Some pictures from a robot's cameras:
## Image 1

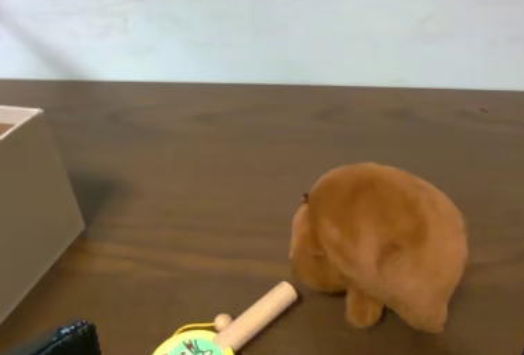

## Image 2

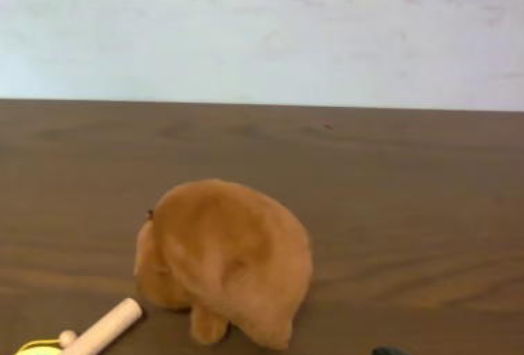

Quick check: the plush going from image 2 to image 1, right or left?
right
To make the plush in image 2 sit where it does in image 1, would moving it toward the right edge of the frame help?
yes
